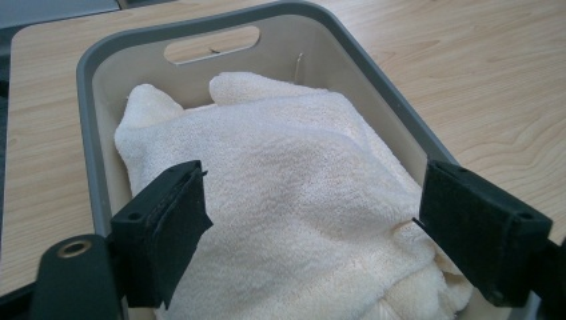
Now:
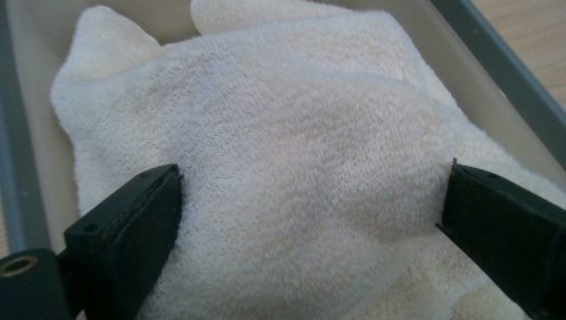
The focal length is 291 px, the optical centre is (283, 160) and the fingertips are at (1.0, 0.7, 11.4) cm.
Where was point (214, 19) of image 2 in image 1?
[225, 93]
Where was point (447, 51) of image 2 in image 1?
[384, 117]
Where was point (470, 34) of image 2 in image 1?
[395, 107]
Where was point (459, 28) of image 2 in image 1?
[389, 102]
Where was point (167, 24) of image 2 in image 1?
[189, 95]
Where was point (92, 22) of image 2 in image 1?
[140, 94]
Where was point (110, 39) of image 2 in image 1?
[152, 105]
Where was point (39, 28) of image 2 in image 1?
[105, 98]
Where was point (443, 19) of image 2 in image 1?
[380, 96]
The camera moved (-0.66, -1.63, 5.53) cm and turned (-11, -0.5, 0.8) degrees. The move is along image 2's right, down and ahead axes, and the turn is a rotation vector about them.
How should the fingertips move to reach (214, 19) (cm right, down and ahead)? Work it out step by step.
In image 1: (225, 93)
Lens distortion: small, but the parallax is too slight for a reliable depth
Estimated depth ≈ 14.7 cm
Right of the camera = (x - centre x) * depth / focal length = (214 - 283) * 14.7 / 291 = -3.5 cm
Down from the camera = (y - centre y) * depth / focal length = (19 - 160) * 14.7 / 291 = -7.1 cm
Offset = (right, down, depth) - fingertips = (-3.5, -7.1, 14.7) - (1.0, 0.7, 11.4) = (-4.5, -7.8, 3.3) cm
Between the fingers? no
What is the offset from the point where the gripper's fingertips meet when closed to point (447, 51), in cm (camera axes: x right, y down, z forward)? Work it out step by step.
In image 1: (384, 117)
Lens distortion: small
Without the rotation = (384, 117) rotated by (11, 0.5, -0.8) degrees = (391, 56)
Parallax in x = 391 - 447 = -56 px
Pixels from centre = 391 - 283 = 108 px
Depth = (focal length * move right - pixels from centre * move ahead) / parallax = (291 * (-0.66) - 108 * 5.53) / (-56) = (-192.06 - 597.24) / (-56) = -789.3 / (-56) = 14.1 cm
Right of the camera ≈ 8.1 cm
Down from the camera ≈ -5.3 cm
Offset = (right, down, depth) - fingertips = (8.1, -5.3, 14.1) - (1.0, 0.7, 11.4) = (7.1, -6.0, 2.7) cm
Between the fingers? no
